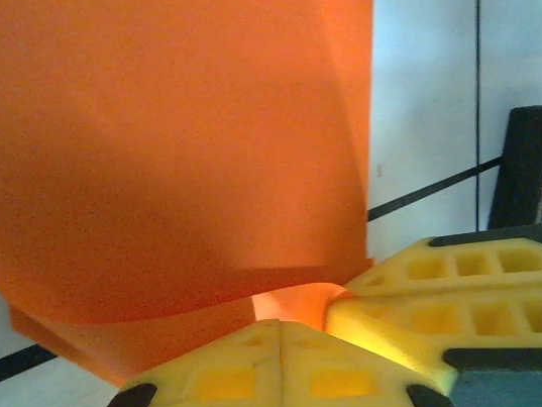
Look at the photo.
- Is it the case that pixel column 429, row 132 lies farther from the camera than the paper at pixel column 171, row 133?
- yep
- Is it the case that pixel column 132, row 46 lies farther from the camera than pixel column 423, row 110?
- nope
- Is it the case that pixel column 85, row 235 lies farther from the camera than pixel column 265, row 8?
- nope
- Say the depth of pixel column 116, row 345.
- 7.7 centimetres
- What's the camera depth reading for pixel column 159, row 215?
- 8.1 centimetres
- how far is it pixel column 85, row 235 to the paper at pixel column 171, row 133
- 2.5 centimetres
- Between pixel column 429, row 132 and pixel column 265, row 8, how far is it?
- 8.4 centimetres
